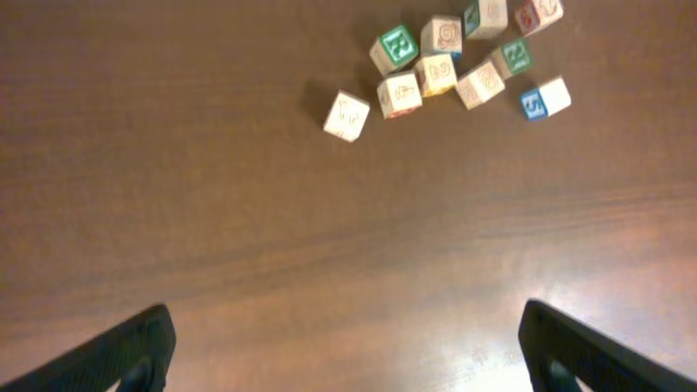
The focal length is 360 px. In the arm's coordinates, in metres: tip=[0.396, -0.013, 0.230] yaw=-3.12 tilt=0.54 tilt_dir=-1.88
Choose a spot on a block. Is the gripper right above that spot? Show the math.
Block: pixel (546, 99)
Where the gripper would land: (298, 244)
Error right in the image ≈ 0.242 m
Error up in the image ≈ 0.148 m
Image right, in the arm's axes = (cos(yaw), sin(yaw)) = (cos(-3.12), sin(-3.12)) = (-1.000, -0.022)
Image up, in the arm's axes = (-sin(yaw), cos(yaw)) = (0.022, -1.000)
Move = error right × image right + error up × image up = 0.242 × (-1.000, -0.022) + 0.148 × (0.022, -1.000) = (-0.239, -0.153) m
Target = tip + move = (0.396, -0.013) + (-0.239, -0.153) = (0.157, -0.166) m
Distance to move = √((-0.239)² + (-0.153)²) = 0.284 m
Lined up (within 0.02 m)? 0.284 ≥ 0.02, so no
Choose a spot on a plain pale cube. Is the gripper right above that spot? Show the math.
Plain pale cube: pixel (441, 33)
Where the gripper would land: (298, 244)
Error right in the image ≈ 0.128 m
Error up in the image ≈ 0.201 m
Image right, in the arm's axes = (cos(yaw), sin(yaw)) = (cos(-3.12), sin(-3.12)) = (-1.000, -0.022)
Image up, in the arm's axes = (-sin(yaw), cos(yaw)) = (0.022, -1.000)
Move = error right × image right + error up × image up = 0.128 × (-1.000, -0.022) + 0.201 × (0.022, -1.000) = (-0.124, -0.204) m
Target = tip + move = (0.396, -0.013) + (-0.124, -0.204) = (0.272, -0.217) m
Distance to move = √((-0.124)² + (-0.204)²) = 0.239 m
Lined up (within 0.02 m)? 0.239 ≥ 0.02, so no
